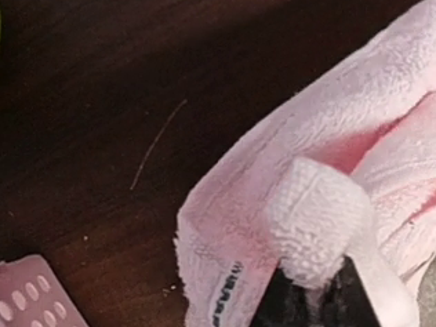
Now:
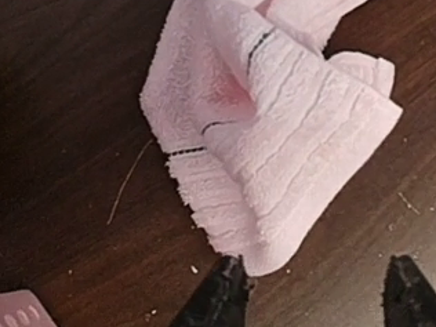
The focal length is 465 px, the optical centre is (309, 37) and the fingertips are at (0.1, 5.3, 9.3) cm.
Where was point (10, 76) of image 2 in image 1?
[32, 17]
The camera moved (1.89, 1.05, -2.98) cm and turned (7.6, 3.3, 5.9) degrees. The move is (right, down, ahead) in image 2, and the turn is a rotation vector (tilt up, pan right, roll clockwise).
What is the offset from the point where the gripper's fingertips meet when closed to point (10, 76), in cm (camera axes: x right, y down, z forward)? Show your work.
In image 1: (32, 17)
Lens distortion: too large to triangulate
Depth by eye ~ 24.8 cm
Right of the camera ~ -18.7 cm
Down from the camera ~ 2.5 cm
Offset = (right, down, depth) - fingertips = (-18.7, 2.5, 24.8) - (0.1, 5.3, 9.3) = (-18.8, -2.8, 15.5) cm
Would closing now pinch that exact spot? no
